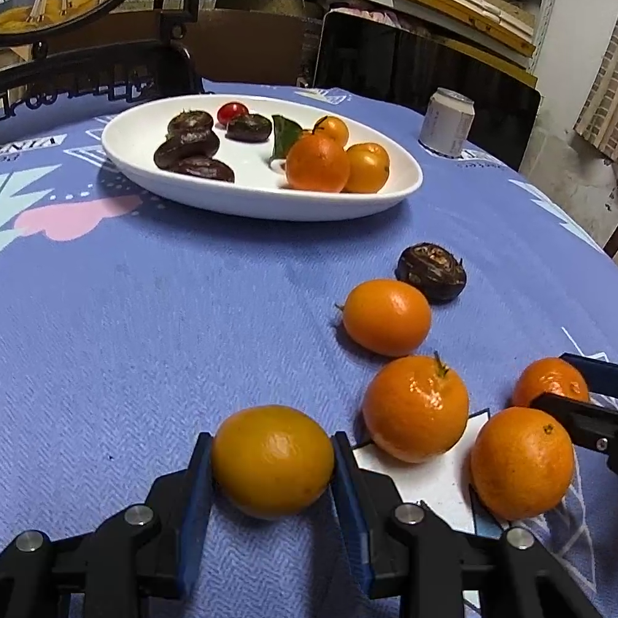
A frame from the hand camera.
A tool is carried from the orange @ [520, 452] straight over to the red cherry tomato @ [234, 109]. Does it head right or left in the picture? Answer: Left
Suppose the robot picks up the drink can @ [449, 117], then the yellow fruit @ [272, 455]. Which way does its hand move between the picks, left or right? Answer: Left
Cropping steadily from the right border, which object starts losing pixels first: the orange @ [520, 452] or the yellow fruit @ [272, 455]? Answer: The orange
